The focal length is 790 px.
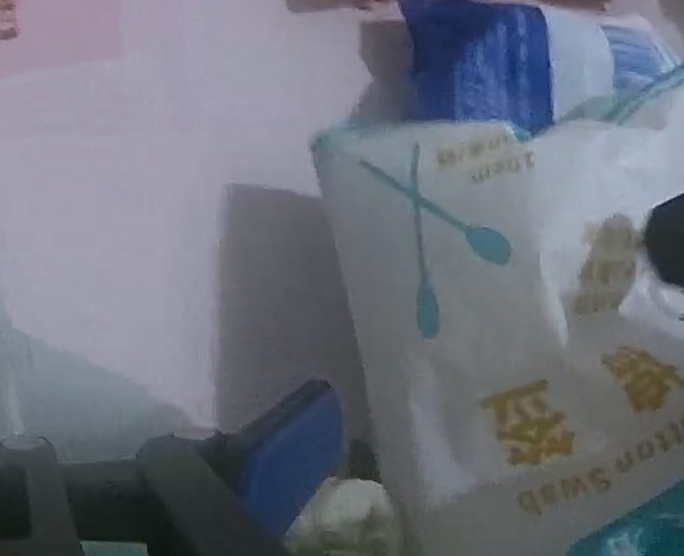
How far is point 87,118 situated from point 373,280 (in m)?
0.112

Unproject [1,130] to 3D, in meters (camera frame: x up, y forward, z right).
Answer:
(0.040, 0.216, -0.103)

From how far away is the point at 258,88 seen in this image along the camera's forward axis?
230 mm

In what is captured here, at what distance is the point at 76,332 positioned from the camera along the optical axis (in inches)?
8.45

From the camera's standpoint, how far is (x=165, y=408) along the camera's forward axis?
216 millimetres

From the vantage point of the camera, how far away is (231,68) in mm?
230

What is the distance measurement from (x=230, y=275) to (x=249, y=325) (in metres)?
0.015

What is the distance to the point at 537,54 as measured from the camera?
0.196 m

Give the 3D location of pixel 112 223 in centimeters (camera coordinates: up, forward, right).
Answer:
(1.4, 22.0, -6.6)

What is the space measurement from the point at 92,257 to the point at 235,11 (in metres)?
0.085

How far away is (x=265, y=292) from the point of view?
22.5 centimetres

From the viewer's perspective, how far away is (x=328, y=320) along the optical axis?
22.7 cm

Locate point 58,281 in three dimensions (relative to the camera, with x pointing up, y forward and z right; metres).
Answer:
(-0.002, 0.215, -0.082)

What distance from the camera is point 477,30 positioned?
202 millimetres

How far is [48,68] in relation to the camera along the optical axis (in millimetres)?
221
